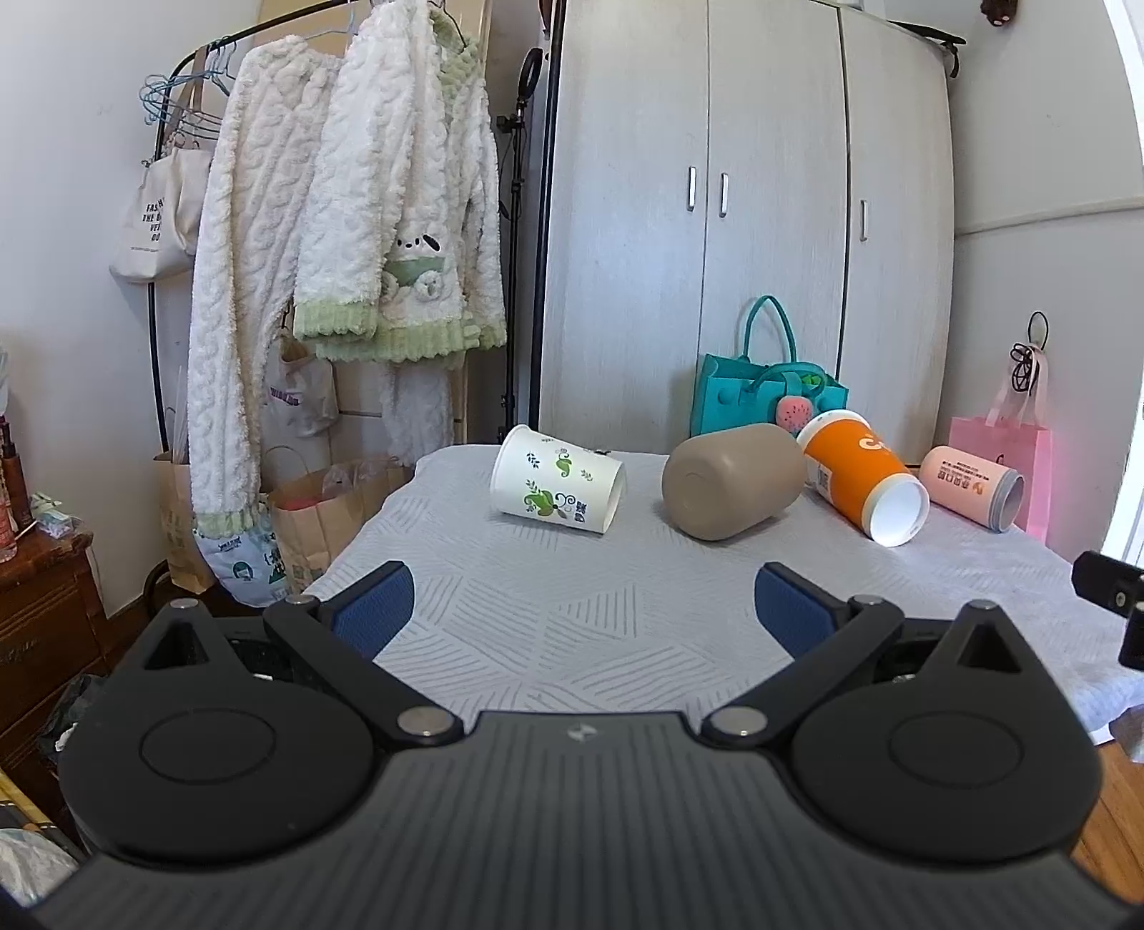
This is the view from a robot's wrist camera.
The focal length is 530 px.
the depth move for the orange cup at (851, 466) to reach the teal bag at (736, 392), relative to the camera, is farther
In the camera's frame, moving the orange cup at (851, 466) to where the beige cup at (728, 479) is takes 4.9 in left, 0.2 in down and 2.1 in back.
